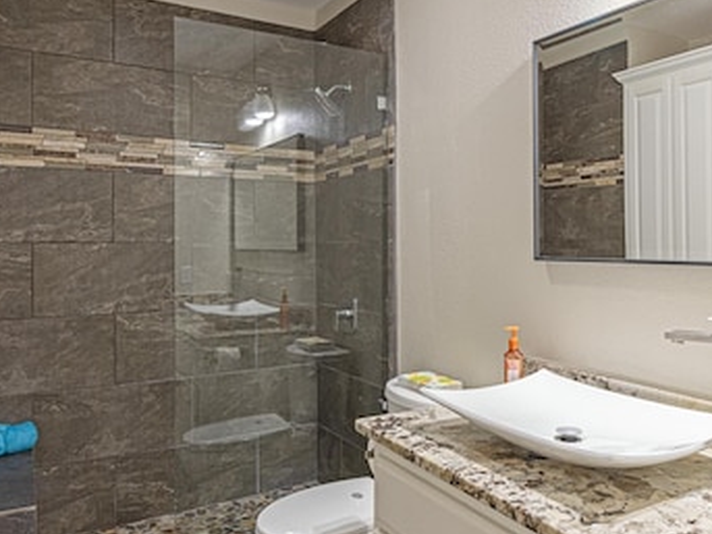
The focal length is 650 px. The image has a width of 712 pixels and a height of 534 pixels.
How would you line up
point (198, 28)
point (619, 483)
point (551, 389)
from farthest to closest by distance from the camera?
point (198, 28) > point (551, 389) > point (619, 483)

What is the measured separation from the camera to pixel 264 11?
3.40m

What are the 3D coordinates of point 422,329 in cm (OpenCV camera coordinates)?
(27, 24, 254)

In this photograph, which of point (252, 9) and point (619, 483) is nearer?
point (619, 483)

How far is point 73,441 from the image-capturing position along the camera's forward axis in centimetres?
310

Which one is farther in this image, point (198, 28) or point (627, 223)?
point (198, 28)

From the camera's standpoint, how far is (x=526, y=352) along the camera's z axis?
1972mm

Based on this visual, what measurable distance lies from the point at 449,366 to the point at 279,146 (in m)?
1.18

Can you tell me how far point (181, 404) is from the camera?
2751mm

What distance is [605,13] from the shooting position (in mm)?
1626

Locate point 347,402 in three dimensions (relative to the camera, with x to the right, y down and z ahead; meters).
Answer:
(-0.02, 0.60, 2.93)

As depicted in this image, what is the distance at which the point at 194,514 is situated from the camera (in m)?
2.85

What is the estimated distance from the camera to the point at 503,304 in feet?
6.82

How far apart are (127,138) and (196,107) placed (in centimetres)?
58

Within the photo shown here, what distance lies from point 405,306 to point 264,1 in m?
1.79

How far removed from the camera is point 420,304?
255cm

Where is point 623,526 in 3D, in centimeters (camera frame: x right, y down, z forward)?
(42, 41, 97)

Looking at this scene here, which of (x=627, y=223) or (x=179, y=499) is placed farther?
(x=179, y=499)

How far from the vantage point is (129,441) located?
3178 millimetres

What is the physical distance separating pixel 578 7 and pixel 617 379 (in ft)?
3.38

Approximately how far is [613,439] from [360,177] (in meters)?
1.81

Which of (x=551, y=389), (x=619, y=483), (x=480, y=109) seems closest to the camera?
(x=619, y=483)

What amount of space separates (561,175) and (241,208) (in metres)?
1.40
